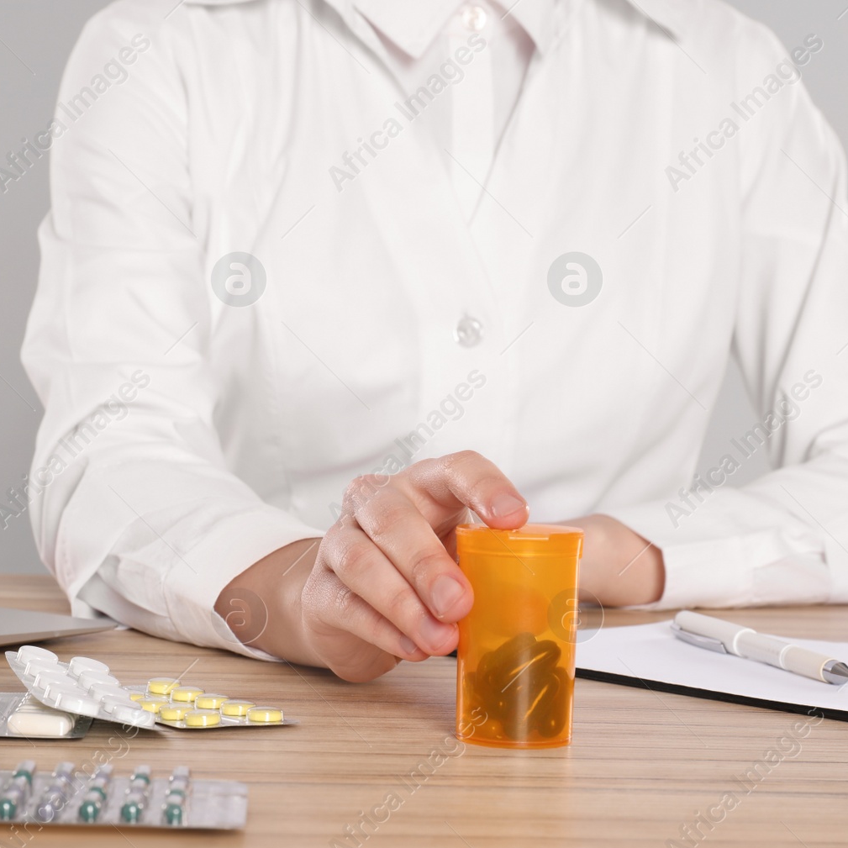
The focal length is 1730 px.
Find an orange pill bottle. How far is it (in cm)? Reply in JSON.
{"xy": [517, 636], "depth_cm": 54.1}
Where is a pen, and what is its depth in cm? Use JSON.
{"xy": [759, 647], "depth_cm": 65.9}
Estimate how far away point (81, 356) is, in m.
0.866
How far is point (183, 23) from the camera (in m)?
0.979
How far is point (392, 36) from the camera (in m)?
0.969
